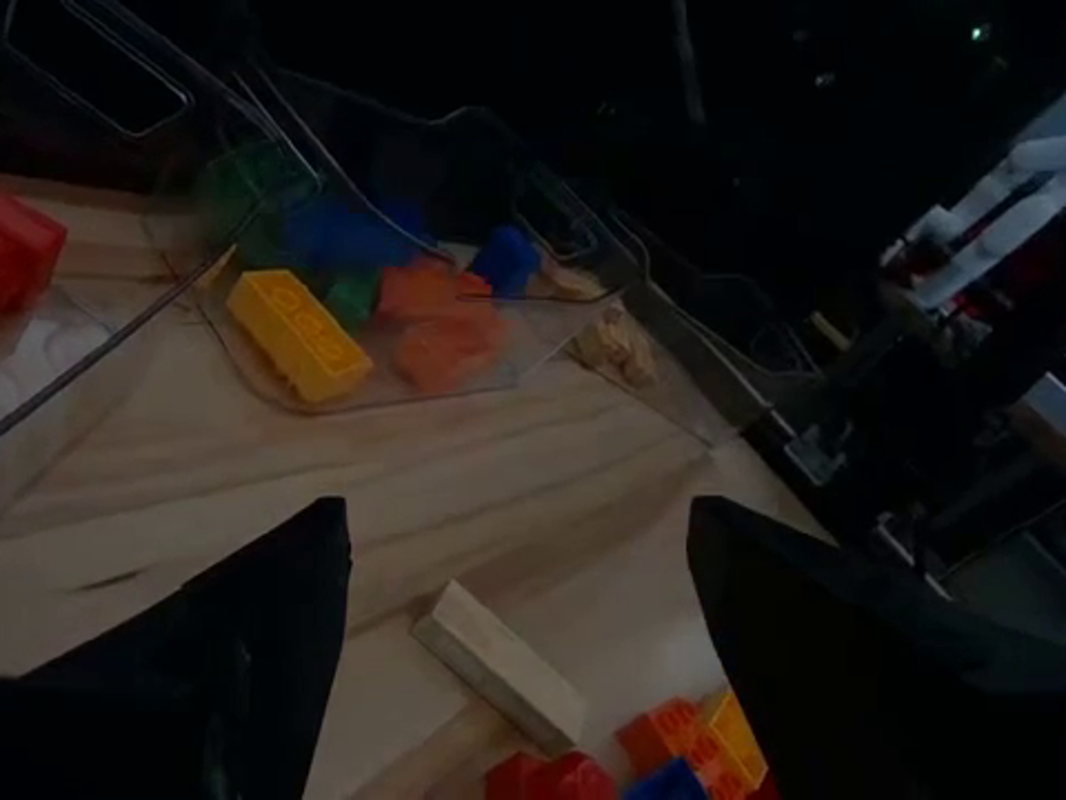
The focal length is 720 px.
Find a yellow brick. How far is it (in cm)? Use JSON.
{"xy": [318, 358], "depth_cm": 32.9}
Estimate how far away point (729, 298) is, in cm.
76.2
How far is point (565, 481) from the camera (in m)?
0.454
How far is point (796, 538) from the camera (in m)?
0.088
